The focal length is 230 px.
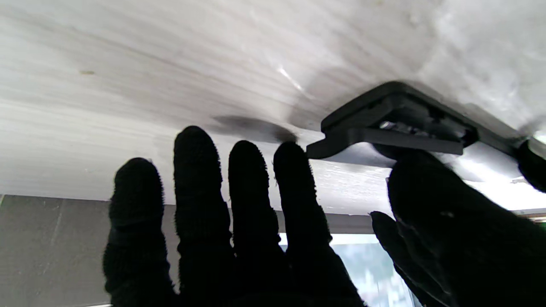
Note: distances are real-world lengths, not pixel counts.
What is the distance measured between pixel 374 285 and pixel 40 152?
766 millimetres

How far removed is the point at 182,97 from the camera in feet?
0.275

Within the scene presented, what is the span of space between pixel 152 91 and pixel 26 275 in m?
0.381

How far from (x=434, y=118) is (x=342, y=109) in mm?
31

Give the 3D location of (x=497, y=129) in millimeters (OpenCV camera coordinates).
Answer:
(110, -12, 111)

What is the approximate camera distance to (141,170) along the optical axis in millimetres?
90

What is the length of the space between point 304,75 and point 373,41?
2.1cm

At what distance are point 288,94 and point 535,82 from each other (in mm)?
83

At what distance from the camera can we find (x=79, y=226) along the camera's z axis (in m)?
0.328

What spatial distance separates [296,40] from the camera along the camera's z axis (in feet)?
0.195

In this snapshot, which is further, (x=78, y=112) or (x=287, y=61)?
(x=78, y=112)

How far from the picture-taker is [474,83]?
3.03 inches

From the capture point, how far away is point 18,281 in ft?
0.925

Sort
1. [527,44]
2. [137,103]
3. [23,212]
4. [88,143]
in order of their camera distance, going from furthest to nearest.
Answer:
[23,212], [88,143], [137,103], [527,44]

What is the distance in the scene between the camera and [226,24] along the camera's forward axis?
2.15 inches

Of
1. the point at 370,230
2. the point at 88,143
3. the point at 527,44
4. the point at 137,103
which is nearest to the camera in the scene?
the point at 527,44

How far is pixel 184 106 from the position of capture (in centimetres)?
9.0

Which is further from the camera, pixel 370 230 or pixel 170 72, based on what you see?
pixel 370 230

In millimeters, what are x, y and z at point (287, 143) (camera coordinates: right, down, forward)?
(8, -5, 112)

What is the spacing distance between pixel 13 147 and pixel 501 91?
233 millimetres

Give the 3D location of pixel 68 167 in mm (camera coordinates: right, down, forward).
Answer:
(-149, 10, 171)

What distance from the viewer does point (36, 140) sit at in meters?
0.120

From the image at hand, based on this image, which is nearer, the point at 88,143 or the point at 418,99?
the point at 418,99
